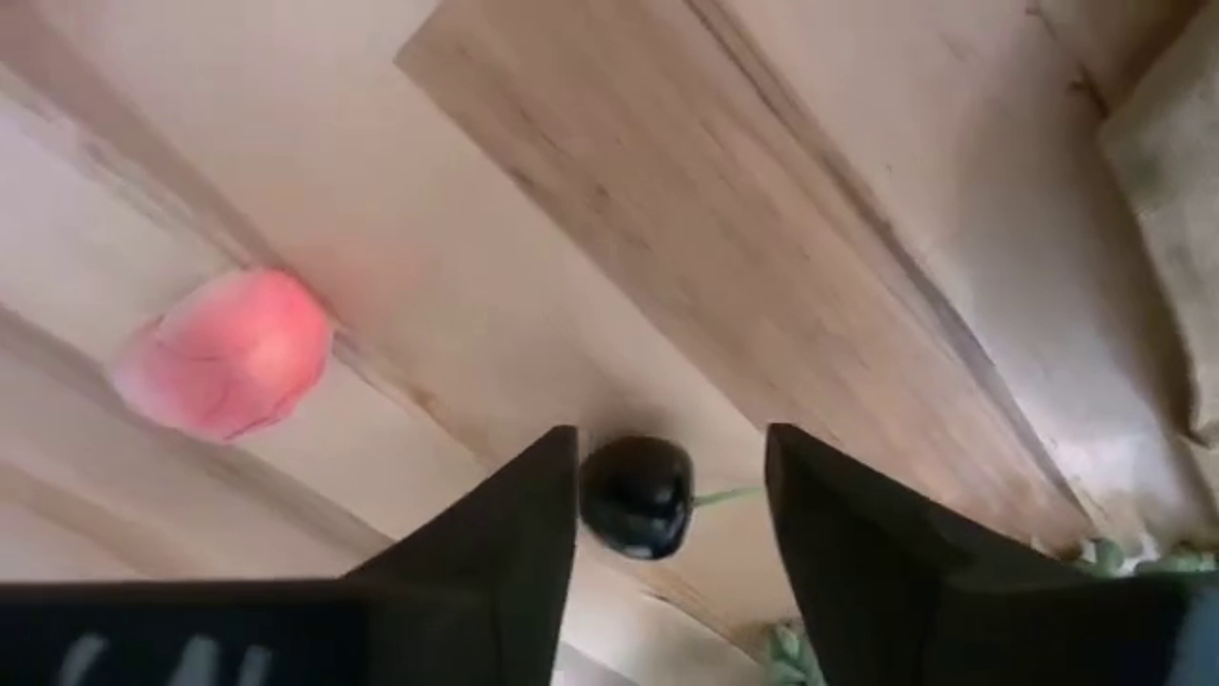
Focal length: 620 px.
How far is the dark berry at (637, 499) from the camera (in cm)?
12.5
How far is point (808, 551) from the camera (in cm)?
8.7
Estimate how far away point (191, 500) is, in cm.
14.4
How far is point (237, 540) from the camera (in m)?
0.152
